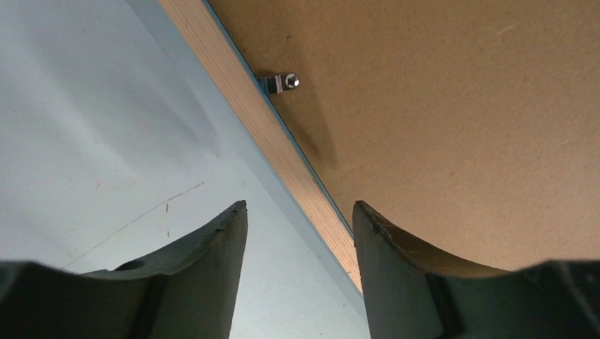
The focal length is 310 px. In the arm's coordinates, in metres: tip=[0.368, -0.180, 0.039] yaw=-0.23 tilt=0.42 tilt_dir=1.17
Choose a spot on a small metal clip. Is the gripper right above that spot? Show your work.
Small metal clip: at (284, 81)
Spot straight below the gripper: (297, 196)
Error right in the picture ≈ -0.004 m
Error up in the picture ≈ 0.058 m
Picture right, in the arm's axes = (cos(yaw), sin(yaw)) = (cos(-0.23), sin(-0.23)) = (0.974, -0.228)
Picture up, in the arm's axes = (-sin(yaw), cos(yaw)) = (0.228, 0.974)
Move = error right × picture right + error up × picture up = -0.004 × (0.974, -0.228) + 0.058 × (0.228, 0.974) = (0.009, 0.057) m
New position = tip + move = (0.368, -0.180) + (0.009, 0.057) = (0.377, -0.123) m
Length of the move = √(0.009² + 0.057²) = 0.058 m
Lined up (within 0.02 m)? 0.058 ≥ 0.02, so no
